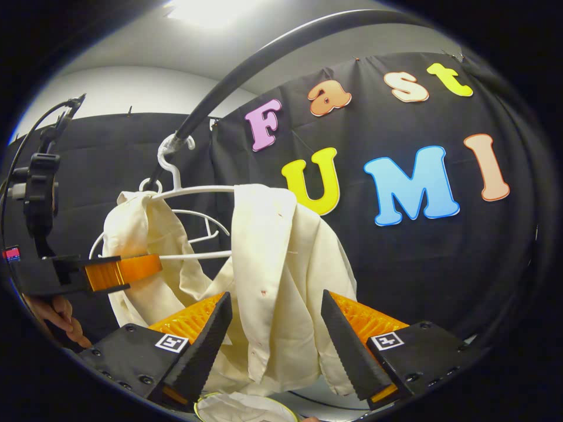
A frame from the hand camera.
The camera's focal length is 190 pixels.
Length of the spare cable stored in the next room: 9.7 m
[request] Quick sanity check: the surface at column 207, row 184 more than 260 cm out from the camera? Yes or no?
[reply] No
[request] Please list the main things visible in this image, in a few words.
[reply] Shirt, hangers, colourful letters, black curtain, gripper jaws, hand
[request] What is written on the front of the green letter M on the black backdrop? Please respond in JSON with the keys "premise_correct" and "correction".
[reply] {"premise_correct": false, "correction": "The letter M is blue, not green, and no writing is visible on it."}
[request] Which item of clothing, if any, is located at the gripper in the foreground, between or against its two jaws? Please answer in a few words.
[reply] A cream-coloured shirt
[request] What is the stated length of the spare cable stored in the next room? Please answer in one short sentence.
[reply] The spare cable is stated to be 9.7 m long.
[request] How far does the surface at column 255, row 289 lie from the point of view of this shot? Give it in centimetres.
[reply] Approximately 17.4 cm
[request] What's the camera depth reading for the shirt seen at column 280, row 276? Give it in centimetres.
[reply] Approximately 17.2 cm
